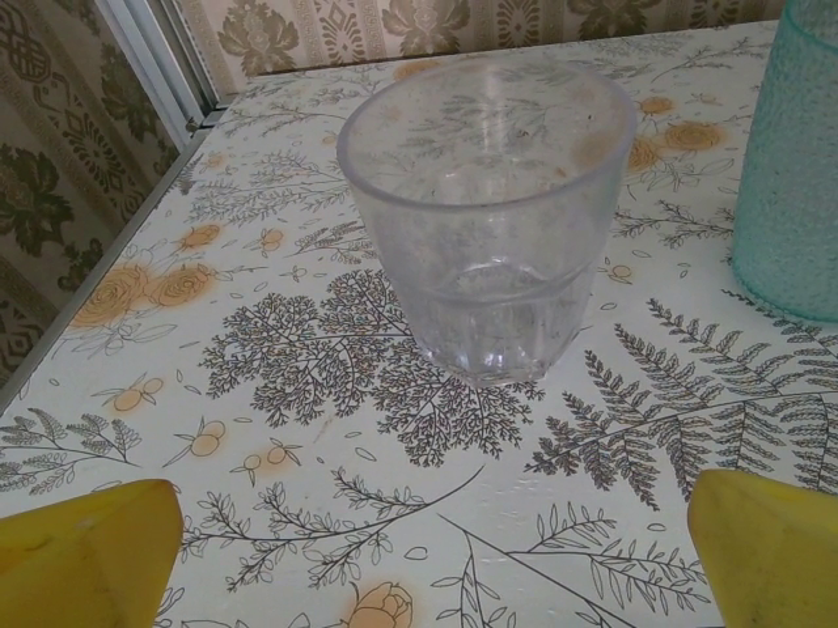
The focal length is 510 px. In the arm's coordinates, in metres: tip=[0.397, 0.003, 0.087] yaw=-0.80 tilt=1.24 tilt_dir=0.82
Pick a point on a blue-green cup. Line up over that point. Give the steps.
Blue-green cup: at (792, 157)
Spot straight below the gripper: (467, 609)
Gap right in the image ≈ 0.109 m
Gap up in the image ≈ 0.095 m
Image right, in the arm's axes = (cos(yaw), sin(yaw)) = (cos(-0.80), sin(-0.80)) = (0.697, -0.717)
Image up, in the arm's axes = (-sin(yaw), cos(yaw)) = (0.717, 0.697)
Move = gap right * image right + gap up * image up = 0.109 * (0.697, -0.717) + 0.095 * (0.717, 0.697) = (0.144, -0.012) m
New position = tip + move = (0.397, 0.003) + (0.144, -0.012) = (0.541, -0.009) m
Distance to move = sqrt(0.144^2 + (-0.012)^2) = 0.144 m
Lined up to begin with (within 0.02 m)? 0.144 >= 0.02, so no
